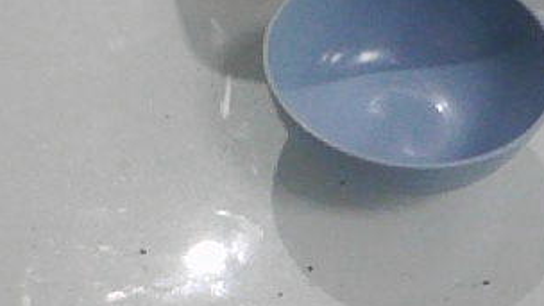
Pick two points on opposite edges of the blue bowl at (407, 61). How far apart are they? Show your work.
Real span ≈ 13.4 cm
Edges: (287, 0), (538, 126)
Apparent span = √((538 − 287)² + (126 − 0)²) = 281 px
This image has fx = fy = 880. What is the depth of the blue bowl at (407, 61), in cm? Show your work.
Distance = focal length × real span / apparent span = 880 × 13.4 / 281 = 42.0 cm
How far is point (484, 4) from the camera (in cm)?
43.6
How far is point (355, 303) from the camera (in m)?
0.392
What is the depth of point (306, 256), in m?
0.407
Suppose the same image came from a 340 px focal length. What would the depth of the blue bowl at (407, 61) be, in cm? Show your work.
Distance = focal length × real span / apparent span = 340 × 13.4 / 281 = 16.2 cm
